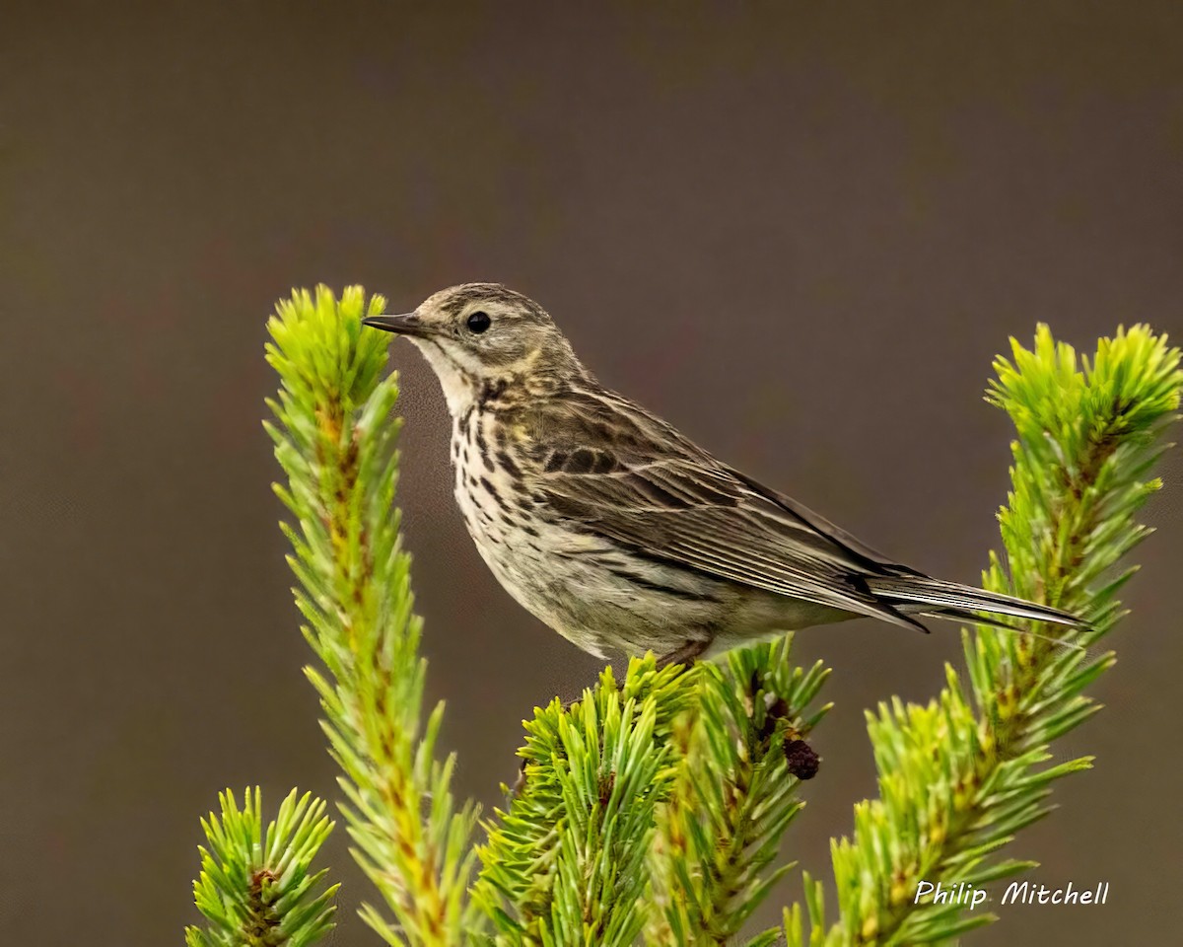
Q: I need the length of the bird near <640, 507>.
A: close to 14.3 centimeters
Q: Can you estimate how wide the bird near <640, 507> actually is?
A: 4.3 centimeters or so.
